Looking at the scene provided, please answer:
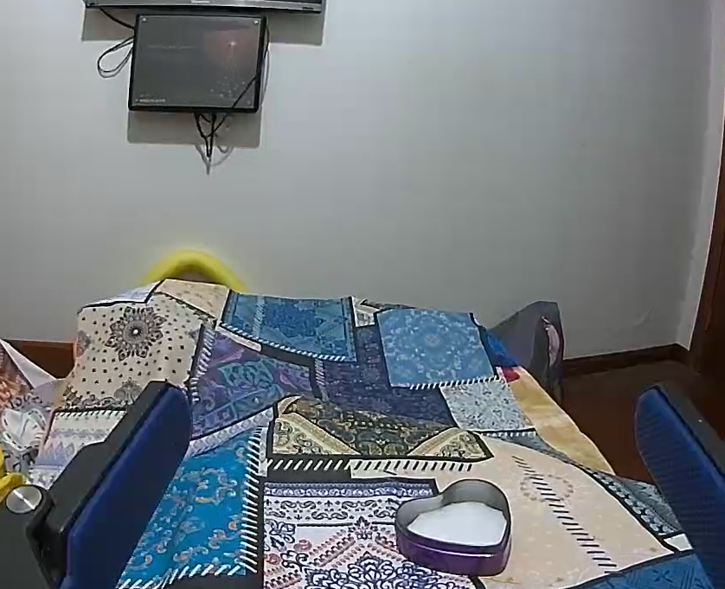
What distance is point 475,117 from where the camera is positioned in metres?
1.655

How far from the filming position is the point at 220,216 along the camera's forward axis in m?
1.588

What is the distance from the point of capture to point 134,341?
2.500 ft

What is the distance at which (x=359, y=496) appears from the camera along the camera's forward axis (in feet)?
1.610

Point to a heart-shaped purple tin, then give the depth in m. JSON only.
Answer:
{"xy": [453, 533], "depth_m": 0.416}

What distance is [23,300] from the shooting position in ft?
4.975

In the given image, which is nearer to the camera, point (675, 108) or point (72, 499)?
point (72, 499)

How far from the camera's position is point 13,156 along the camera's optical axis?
1.378m

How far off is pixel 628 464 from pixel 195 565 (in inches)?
59.67

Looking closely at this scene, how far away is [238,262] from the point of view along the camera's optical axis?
1.643m

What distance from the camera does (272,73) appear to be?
148.5 cm

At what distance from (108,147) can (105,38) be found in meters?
0.337

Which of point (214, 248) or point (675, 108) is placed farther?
point (675, 108)

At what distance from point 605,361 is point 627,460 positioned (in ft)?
2.178

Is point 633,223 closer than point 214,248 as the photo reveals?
No

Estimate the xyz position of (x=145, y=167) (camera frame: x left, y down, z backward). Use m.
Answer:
(0.666, -0.369, -1.492)

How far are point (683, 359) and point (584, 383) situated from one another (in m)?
0.596

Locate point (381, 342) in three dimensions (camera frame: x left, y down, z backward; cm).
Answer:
(-3.6, 9.1, -99.4)
